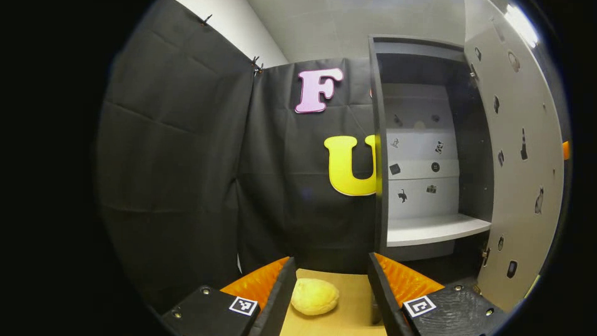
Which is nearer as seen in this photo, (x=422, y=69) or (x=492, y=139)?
(x=492, y=139)

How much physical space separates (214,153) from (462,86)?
1209mm

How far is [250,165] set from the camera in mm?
1113

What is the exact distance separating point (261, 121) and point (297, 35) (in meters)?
2.006

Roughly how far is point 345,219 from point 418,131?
55.3 cm

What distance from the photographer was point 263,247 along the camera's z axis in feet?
3.304

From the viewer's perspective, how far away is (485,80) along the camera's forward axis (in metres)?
0.315

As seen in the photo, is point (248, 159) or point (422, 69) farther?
point (248, 159)

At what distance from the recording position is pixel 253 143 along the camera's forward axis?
114.2 centimetres

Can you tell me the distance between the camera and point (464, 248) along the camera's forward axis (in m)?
0.467

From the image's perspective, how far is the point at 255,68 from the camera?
4.415ft

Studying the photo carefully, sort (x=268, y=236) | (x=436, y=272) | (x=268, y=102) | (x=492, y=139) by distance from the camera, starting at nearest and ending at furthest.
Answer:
(x=492, y=139)
(x=436, y=272)
(x=268, y=236)
(x=268, y=102)

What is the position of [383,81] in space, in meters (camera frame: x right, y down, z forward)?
(0.333, -0.399, 0.676)

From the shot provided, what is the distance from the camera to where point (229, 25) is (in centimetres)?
138.3

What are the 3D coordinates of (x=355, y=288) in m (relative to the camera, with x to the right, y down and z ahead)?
(0.214, 0.587, 0.669)

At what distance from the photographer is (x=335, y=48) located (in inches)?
92.45

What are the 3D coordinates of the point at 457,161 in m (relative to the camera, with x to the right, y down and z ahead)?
(0.599, -0.024, 0.579)

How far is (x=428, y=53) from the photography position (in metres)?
0.388

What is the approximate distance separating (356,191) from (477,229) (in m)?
0.577

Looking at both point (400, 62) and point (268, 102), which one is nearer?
point (400, 62)

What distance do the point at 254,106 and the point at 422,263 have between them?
1313 mm

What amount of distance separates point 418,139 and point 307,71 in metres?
0.891

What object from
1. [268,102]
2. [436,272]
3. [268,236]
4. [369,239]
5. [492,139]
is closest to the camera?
[492,139]
